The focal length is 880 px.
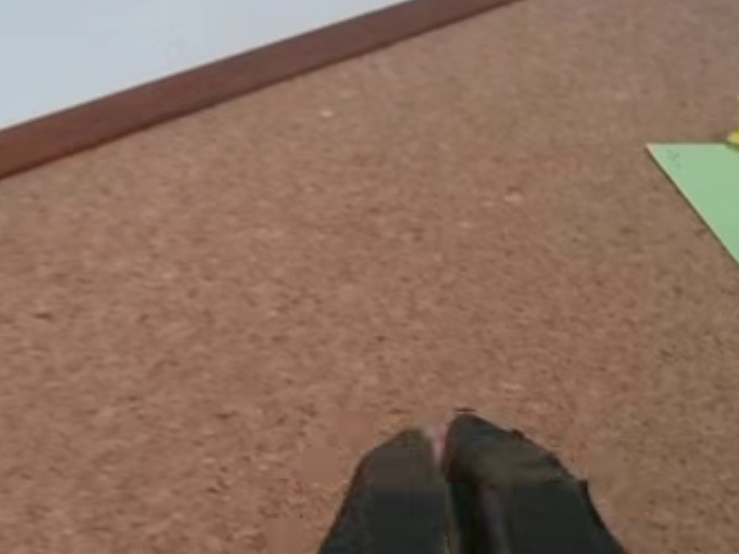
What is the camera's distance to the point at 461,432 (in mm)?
95

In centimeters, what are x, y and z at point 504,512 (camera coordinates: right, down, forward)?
(1.1, 2.0, 7.3)

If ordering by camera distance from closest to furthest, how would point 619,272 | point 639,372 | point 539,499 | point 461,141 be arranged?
point 539,499 → point 639,372 → point 619,272 → point 461,141

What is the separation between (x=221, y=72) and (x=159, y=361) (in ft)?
0.369

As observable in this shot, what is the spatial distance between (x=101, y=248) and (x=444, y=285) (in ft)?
0.240

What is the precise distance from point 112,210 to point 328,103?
0.071 metres

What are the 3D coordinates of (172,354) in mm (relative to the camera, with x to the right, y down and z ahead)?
(-37, 15, 165)

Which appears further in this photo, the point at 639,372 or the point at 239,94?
the point at 239,94

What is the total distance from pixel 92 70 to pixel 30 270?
0.109m

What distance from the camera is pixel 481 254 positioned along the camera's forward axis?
194 mm

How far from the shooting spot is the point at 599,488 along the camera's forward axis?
0.144m

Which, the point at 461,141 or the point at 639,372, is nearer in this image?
the point at 639,372

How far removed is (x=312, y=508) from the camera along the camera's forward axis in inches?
5.45

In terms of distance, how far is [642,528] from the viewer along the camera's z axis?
138 millimetres

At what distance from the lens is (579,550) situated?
2.75 inches

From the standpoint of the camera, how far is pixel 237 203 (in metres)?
0.204

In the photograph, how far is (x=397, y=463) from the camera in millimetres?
85

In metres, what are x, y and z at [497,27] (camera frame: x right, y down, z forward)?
(0.040, -0.078, 0.287)

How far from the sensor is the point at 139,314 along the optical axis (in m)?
0.173

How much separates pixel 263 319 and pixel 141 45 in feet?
0.485

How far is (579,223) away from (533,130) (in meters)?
0.043

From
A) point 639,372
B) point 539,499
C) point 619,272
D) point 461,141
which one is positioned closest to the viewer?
point 539,499

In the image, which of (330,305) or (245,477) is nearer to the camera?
(245,477)
